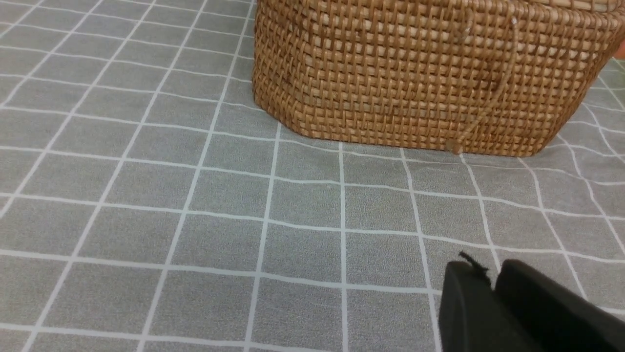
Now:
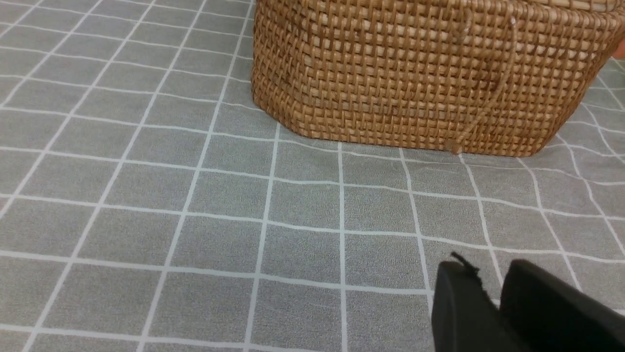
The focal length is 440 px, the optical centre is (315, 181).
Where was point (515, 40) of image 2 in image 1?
[516, 40]
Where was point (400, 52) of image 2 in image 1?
[401, 52]
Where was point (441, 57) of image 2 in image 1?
[442, 58]
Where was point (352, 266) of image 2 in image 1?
[353, 264]
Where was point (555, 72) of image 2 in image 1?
[556, 72]
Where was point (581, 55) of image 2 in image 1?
[582, 55]
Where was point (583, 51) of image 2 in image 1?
[584, 51]
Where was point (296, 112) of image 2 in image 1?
[297, 111]
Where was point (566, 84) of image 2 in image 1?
[567, 84]
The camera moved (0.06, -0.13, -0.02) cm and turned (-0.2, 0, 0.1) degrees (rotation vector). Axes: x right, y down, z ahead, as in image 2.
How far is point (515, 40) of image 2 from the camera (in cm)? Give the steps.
Same point in image 1: (516, 40)
Lens distortion: small
With the camera's turn undone = (516, 40) rotated by (0.2, 0, -0.1) degrees = (516, 38)
Shift in y = 38 - 40 = -2 px, too small to triangulate
Estimated depth ~ 27.9 cm
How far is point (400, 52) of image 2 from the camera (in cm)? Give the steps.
Same point in image 1: (401, 52)
Lens distortion: small
With the camera's turn undone = (401, 52) rotated by (0.2, 0, -0.1) degrees = (401, 50)
Shift in y = 50 - 52 = -2 px, too small to triangulate
Estimated depth ~ 28.8 cm
